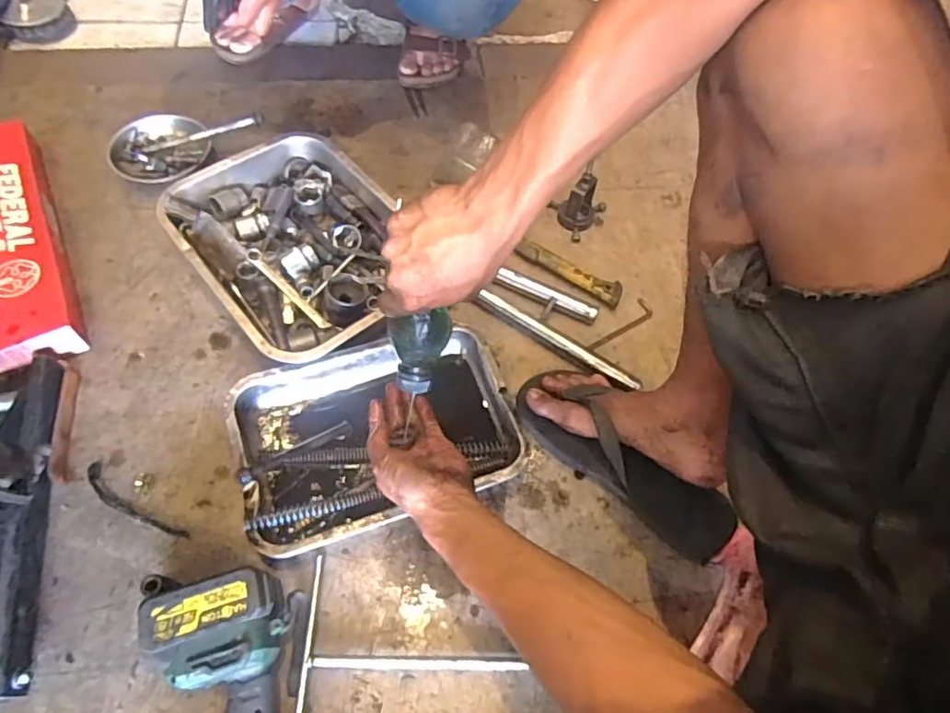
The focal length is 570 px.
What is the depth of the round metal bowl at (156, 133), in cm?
87.8
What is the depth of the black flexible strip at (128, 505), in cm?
61.7
